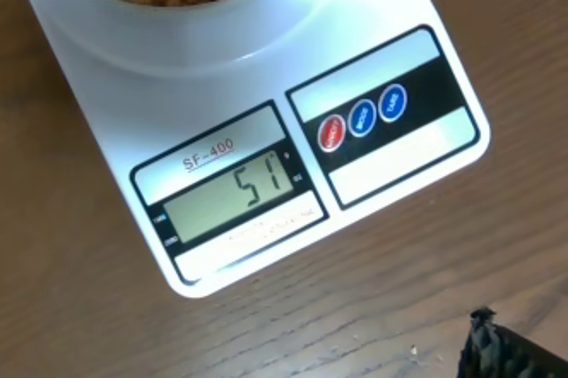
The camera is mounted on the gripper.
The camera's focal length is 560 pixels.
Operator: How big is the gap between the gripper tips and the scale at (224, 108) in inches? A rough figure will do. Spell it out.
Robot: six inches
